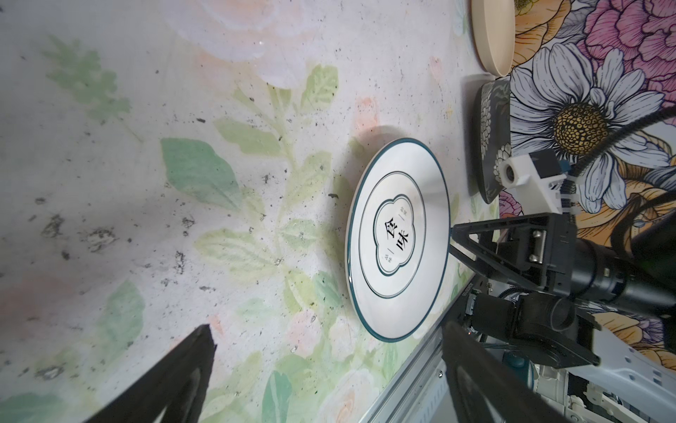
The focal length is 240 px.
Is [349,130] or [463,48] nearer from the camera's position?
[349,130]

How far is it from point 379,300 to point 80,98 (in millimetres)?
263

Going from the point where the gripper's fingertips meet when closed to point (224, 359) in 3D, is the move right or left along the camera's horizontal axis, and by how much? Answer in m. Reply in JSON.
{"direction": "left", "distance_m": 0.067}

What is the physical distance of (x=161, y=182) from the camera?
129 millimetres

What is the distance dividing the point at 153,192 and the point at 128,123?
0.03m

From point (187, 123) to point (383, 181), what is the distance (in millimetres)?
181

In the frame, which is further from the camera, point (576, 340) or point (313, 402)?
point (576, 340)

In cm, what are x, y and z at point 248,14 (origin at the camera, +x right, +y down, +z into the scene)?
(-5.3, -11.6, 15.7)

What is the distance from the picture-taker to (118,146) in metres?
0.12

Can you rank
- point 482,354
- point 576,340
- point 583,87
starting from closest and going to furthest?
1. point 482,354
2. point 576,340
3. point 583,87

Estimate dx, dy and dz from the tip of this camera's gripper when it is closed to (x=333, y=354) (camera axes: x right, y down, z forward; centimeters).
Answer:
(0.5, 8.0, 12.5)

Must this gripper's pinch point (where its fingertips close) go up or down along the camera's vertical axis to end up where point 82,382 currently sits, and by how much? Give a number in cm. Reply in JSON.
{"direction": "down", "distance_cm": 2.8}

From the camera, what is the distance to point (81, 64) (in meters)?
0.11

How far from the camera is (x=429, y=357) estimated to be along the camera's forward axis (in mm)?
348

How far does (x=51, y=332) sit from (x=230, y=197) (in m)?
0.10

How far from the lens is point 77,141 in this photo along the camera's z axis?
0.353ft

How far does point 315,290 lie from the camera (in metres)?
0.20

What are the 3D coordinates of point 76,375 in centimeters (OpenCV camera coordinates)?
(-11.7, 7.5, 11.0)

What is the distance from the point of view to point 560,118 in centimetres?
51.4

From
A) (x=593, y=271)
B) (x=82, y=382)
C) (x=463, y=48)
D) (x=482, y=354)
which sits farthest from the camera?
(x=463, y=48)

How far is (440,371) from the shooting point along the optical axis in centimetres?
36.7

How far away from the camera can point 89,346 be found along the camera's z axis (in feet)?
0.37

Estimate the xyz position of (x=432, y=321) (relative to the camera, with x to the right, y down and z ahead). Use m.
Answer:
(0.152, 0.163, 0.352)

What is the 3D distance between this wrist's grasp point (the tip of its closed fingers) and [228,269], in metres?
0.09

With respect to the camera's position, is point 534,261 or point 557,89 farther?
point 557,89

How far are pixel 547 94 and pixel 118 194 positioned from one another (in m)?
0.74
